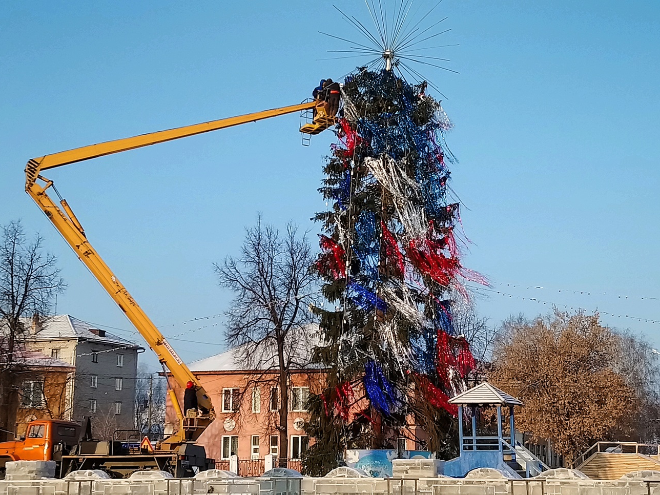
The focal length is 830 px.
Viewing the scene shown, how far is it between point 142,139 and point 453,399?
14.1 metres

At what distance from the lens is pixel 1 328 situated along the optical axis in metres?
42.4

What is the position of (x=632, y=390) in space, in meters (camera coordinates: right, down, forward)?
(16.07, 7.62, 44.32)

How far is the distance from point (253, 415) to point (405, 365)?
18.3m

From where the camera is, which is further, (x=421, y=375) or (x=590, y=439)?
(x=590, y=439)

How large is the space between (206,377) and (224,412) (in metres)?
2.29

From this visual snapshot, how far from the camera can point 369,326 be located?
29313 millimetres

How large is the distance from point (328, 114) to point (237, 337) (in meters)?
14.0

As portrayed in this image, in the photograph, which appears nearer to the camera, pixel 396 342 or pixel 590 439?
pixel 396 342

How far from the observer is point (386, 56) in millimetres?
31579

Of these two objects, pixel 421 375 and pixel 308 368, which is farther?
pixel 308 368

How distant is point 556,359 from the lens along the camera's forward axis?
42413 millimetres

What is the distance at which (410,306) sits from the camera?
29.3m

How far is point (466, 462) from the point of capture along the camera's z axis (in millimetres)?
23784

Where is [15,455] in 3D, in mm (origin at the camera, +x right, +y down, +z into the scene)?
(-10232, 6769, 27072)

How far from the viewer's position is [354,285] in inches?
1176

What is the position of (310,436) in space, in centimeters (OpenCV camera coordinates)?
(-69, 678, 2991)

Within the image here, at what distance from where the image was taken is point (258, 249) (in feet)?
136

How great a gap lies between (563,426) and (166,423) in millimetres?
19676

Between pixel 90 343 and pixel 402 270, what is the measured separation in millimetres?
34137

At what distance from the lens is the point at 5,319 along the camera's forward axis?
1657 inches
